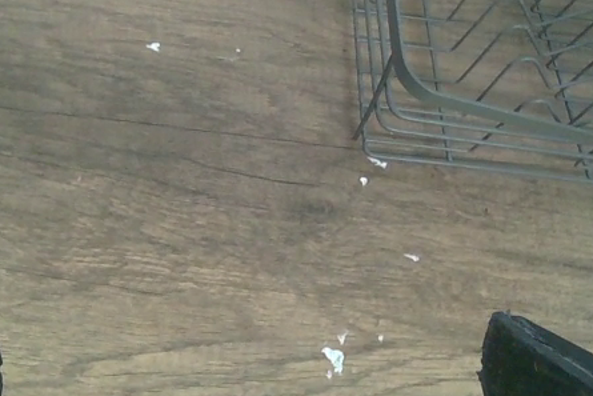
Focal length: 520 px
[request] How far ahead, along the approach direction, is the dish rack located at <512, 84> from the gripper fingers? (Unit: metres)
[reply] 0.343 metres
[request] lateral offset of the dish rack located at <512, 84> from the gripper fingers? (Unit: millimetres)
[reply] 227 millimetres right
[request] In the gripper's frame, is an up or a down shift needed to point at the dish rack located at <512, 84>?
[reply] down
